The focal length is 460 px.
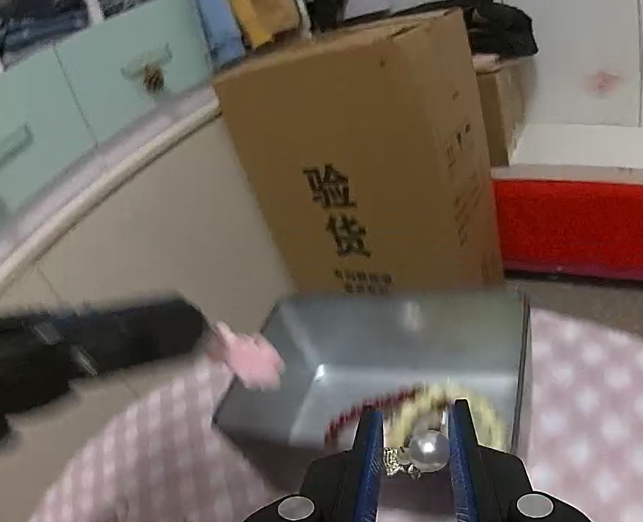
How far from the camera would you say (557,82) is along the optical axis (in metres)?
1.187

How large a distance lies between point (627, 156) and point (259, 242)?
0.969 metres

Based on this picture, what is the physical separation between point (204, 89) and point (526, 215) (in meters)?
0.881

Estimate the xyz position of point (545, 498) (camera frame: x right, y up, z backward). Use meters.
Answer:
(0.040, -0.043, -0.068)

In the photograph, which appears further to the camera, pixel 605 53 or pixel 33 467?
pixel 605 53

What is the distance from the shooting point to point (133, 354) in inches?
4.81

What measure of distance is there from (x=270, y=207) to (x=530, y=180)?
2.155ft

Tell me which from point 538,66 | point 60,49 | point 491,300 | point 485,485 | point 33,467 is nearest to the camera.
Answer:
point 485,485

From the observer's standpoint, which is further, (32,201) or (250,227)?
(250,227)

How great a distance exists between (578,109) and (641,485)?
1.346 meters

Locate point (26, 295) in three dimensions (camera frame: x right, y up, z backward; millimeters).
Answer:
(-497, -39, -647)

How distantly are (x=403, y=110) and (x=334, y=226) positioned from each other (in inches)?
13.03

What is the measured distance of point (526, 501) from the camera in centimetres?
6.8

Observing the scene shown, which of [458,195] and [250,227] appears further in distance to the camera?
[250,227]

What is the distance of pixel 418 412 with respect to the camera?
0.779ft

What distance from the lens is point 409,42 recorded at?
0.679 metres

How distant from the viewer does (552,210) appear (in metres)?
1.069

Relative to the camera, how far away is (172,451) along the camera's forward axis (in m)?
0.296

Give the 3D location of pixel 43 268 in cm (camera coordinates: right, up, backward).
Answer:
(-47.5, 0.2, -67.3)

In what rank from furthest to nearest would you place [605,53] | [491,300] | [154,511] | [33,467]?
[605,53] → [33,467] → [154,511] → [491,300]

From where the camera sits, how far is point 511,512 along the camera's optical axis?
67mm

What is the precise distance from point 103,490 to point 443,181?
2.357 feet

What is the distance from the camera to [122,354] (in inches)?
4.69
